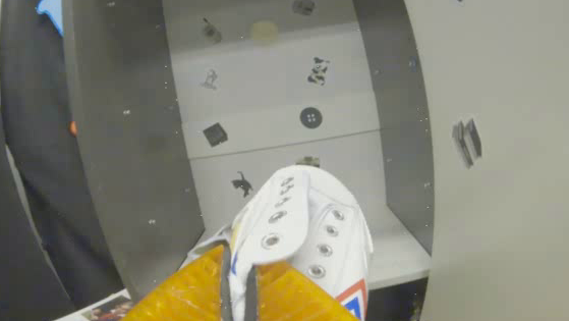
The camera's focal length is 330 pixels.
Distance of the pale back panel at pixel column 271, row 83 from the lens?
22.2 inches.

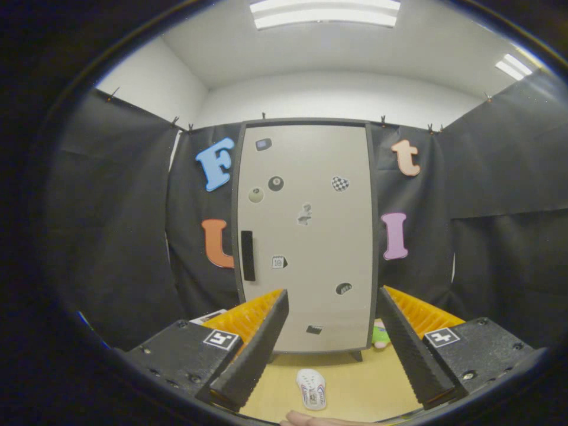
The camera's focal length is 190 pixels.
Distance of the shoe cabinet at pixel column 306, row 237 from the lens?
18.0 inches.

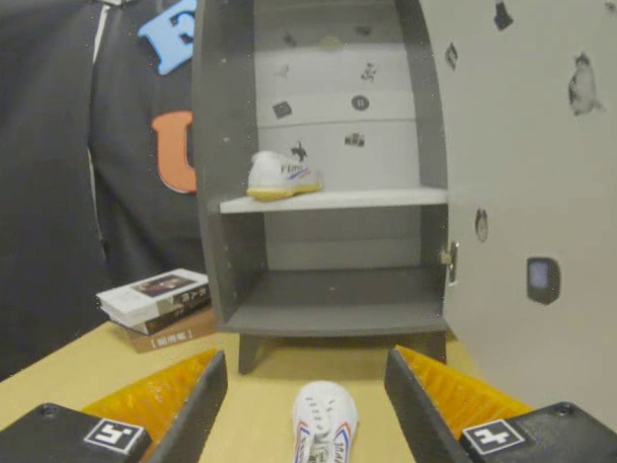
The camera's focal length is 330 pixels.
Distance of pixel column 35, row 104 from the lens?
21.9 inches.

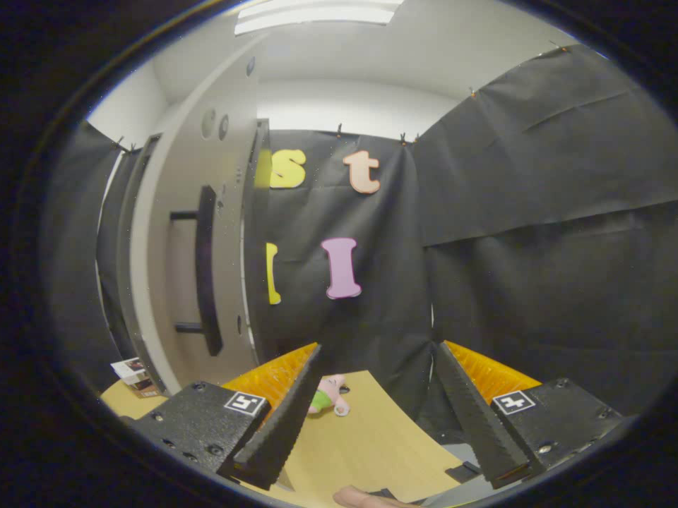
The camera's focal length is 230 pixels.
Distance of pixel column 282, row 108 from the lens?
51.2 inches.

